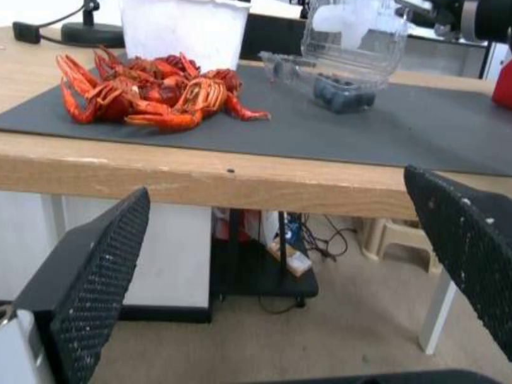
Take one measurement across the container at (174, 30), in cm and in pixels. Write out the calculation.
Actual size ≈ 18.8 cm
Edges: (122, 26), (242, 37)
Apparent size = √((242 − 122)² + (37 − 26)²) = 121 px
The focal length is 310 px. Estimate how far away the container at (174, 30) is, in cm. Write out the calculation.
Distance = focal length × actual size / apparent size = 310 × 18.8 / 121 = 48.2 cm
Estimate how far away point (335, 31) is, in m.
0.370
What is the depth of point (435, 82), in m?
0.738
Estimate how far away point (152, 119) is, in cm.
26.3
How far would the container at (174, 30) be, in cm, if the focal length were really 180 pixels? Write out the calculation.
Distance = focal length × actual size / apparent size = 180 × 18.8 / 121 = 28.0 cm
